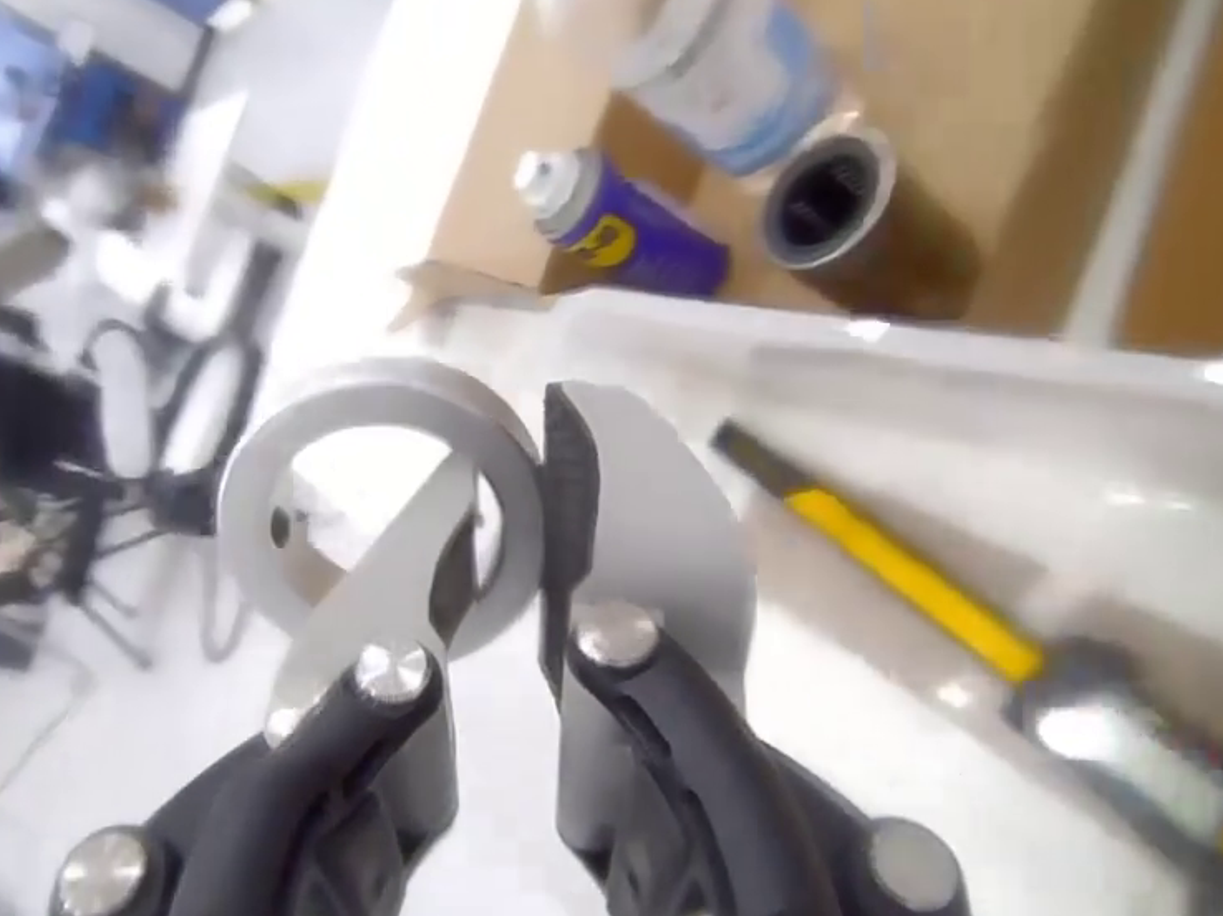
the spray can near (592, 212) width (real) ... 4.1 centimeters.
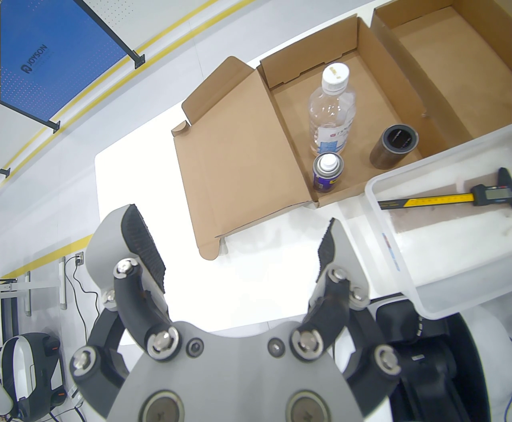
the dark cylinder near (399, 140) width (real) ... 4.8 centimeters.
